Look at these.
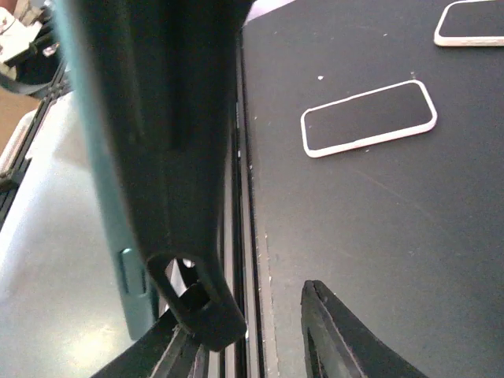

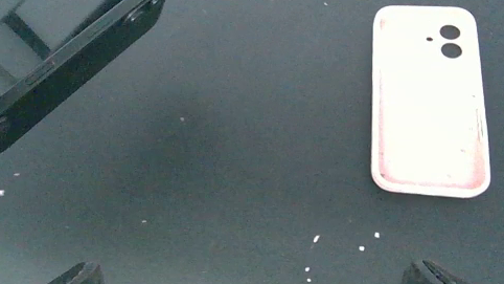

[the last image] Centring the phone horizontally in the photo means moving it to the left.
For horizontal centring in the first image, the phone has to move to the left.
